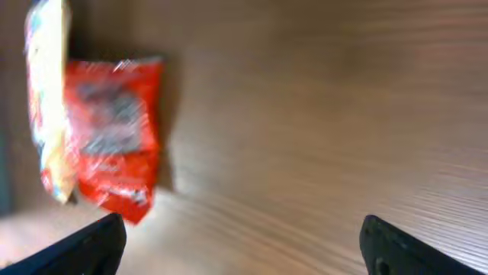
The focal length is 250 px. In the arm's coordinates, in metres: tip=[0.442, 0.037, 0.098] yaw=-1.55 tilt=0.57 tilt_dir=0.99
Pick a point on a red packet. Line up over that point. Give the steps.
Red packet: pixel (114, 137)
Where the gripper would land: (307, 168)
Error right in the picture ≈ -0.187 m
Error up in the picture ≈ 0.014 m
Picture right, in the arm's axes = (cos(yaw), sin(yaw)) = (cos(-1.55), sin(-1.55)) = (0.021, -1.000)
Picture up, in the arm's axes = (-sin(yaw), cos(yaw)) = (1.000, 0.021)
Move = error right · picture right + error up · picture up = -0.187 · (0.021, -1.000) + 0.014 · (1.000, 0.021) = (0.010, 0.187) m
New position = tip + move = (0.442, 0.037) + (0.010, 0.187) = (0.452, 0.224) m
Distance to move = √(0.010² + 0.187²) = 0.187 m
Lined up before moving (within 0.02 m)? 0.187 ≥ 0.02, so no
